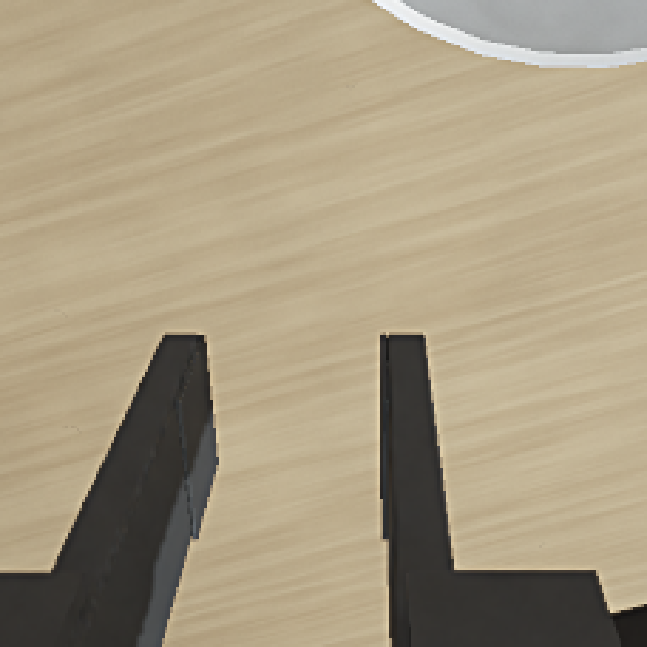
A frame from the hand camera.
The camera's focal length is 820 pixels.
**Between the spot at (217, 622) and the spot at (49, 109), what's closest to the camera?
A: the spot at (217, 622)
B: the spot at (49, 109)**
B

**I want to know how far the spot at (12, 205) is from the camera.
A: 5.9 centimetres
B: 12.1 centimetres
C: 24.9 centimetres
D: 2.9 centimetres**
C

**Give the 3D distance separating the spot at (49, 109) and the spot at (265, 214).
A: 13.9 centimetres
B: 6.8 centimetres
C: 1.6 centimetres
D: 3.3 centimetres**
B

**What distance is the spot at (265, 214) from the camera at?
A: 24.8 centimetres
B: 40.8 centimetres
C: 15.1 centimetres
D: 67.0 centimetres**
A

